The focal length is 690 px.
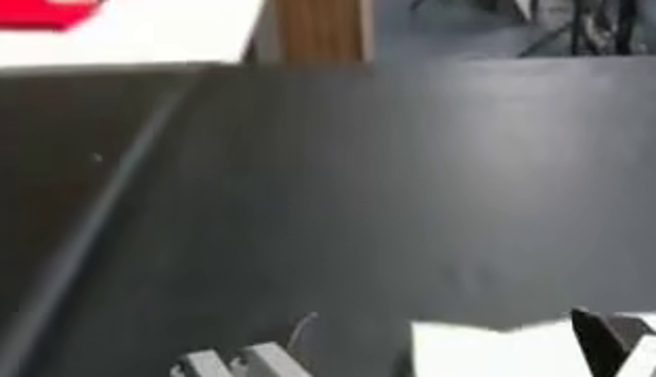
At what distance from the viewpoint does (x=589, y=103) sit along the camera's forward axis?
49.3cm

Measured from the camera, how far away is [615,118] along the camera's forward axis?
0.471 meters

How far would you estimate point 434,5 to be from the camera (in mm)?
3339

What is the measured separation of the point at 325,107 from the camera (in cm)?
51.2

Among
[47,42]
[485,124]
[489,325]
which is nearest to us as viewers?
[489,325]

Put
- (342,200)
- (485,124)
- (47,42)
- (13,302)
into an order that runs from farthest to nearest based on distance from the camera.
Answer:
(47,42)
(485,124)
(342,200)
(13,302)

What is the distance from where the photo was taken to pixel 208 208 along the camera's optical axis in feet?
1.337

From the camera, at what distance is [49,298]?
0.349m

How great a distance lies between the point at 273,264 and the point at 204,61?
0.308m

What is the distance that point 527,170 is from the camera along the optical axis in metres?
0.420

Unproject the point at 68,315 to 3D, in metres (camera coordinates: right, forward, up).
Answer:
(-0.118, 0.337, -0.058)

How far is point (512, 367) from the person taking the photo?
27.8 centimetres

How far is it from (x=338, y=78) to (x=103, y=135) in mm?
181

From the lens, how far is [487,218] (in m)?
0.379

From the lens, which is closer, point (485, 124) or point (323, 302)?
point (323, 302)

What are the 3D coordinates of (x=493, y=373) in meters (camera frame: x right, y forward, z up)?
(0.068, 0.276, -0.075)

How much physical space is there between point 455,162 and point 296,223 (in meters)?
0.114

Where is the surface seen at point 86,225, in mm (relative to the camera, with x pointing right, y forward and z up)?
(-131, 401, -20)

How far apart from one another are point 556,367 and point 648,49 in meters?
2.778

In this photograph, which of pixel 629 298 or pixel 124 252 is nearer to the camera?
pixel 629 298

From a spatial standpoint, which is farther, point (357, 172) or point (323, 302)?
point (357, 172)

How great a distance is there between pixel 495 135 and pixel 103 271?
25.7cm

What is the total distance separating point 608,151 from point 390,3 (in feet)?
10.215
